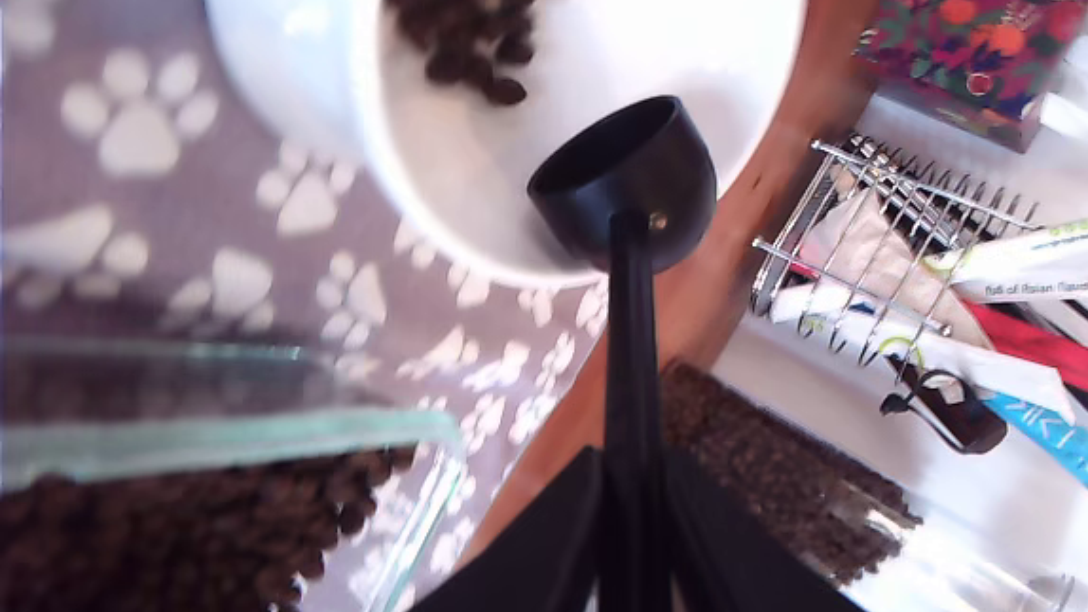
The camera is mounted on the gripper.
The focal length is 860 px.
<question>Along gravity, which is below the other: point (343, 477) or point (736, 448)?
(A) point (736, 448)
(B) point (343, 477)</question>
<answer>B</answer>
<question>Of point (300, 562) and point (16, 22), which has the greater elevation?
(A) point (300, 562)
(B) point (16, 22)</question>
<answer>A</answer>
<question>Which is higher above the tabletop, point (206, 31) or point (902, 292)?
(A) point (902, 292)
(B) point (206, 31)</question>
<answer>A</answer>
